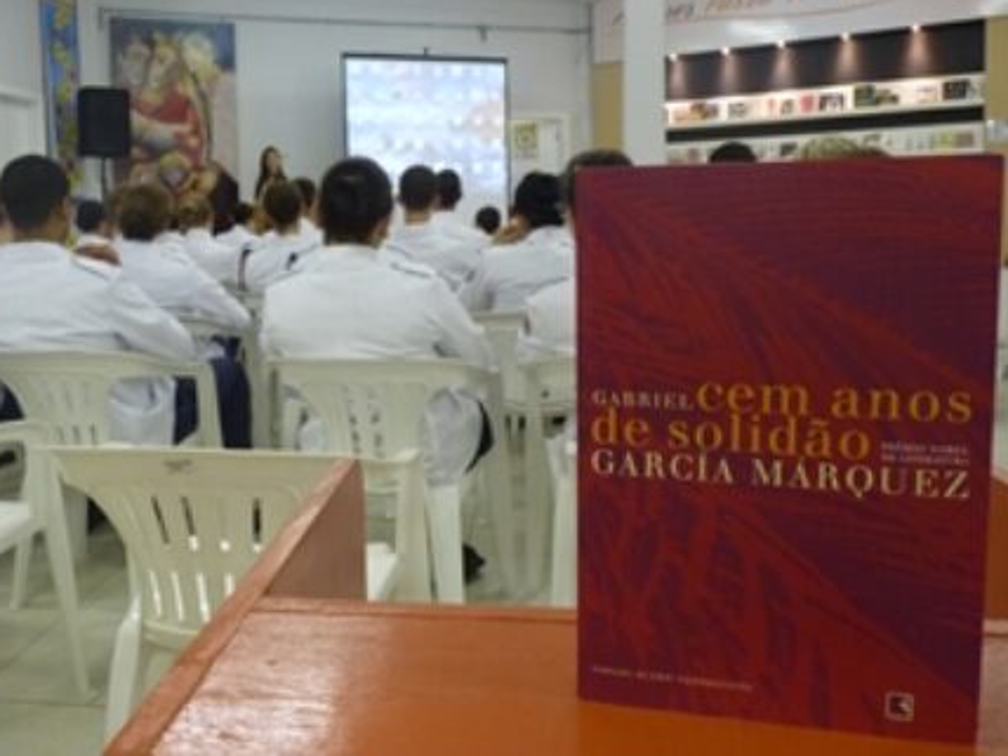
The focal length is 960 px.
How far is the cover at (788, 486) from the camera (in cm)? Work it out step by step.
Edge pixels: (788, 162), (788, 726)
Actual size ≈ 21.3 cm
Size in the image = 726 − 162 = 564 px
Distance from the camera = focal length × actual size ÷ size in the image = 960 × 21.3 ÷ 564 = 36.3 cm
